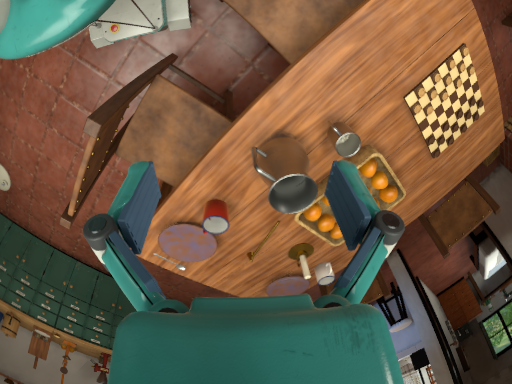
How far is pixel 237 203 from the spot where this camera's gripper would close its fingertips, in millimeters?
657

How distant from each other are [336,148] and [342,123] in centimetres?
8.1

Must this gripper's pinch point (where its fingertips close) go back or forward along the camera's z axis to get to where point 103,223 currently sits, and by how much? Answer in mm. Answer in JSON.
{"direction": "back", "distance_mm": 49}

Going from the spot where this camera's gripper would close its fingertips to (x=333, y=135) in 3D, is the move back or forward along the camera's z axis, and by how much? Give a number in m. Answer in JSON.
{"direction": "forward", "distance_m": 0.478}

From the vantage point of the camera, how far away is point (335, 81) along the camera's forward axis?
22.17 inches

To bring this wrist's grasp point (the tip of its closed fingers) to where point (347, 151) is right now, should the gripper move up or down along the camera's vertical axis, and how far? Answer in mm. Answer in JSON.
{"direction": "up", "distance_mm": 101}

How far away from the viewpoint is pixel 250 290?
1.16m

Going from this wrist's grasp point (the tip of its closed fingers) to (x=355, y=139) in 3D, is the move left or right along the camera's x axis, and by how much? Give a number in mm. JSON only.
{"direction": "right", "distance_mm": 272}

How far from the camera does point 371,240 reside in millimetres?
89

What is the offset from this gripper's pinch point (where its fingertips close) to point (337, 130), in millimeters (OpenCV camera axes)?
(207, -143, 442)

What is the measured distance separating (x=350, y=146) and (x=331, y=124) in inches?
3.94

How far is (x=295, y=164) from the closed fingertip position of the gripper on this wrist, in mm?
455

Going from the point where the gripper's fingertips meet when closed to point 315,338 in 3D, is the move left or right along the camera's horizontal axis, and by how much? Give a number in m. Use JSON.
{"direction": "right", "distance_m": 0.020}

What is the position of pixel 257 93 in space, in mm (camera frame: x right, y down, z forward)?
(8, -545, 1308)

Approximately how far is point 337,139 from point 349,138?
85 mm

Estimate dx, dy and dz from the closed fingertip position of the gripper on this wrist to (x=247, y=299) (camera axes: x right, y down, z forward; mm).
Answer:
(5, 36, -75)

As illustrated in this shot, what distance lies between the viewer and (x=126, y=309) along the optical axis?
7.032ft

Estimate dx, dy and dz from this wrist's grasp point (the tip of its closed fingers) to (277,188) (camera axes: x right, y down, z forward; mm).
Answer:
(65, -1, 536)

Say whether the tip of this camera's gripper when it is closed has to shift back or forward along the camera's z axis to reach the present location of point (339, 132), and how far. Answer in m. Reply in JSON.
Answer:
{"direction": "forward", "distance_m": 0.447}

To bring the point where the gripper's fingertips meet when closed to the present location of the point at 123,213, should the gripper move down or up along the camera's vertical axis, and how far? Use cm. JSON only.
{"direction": "down", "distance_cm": 1.7}
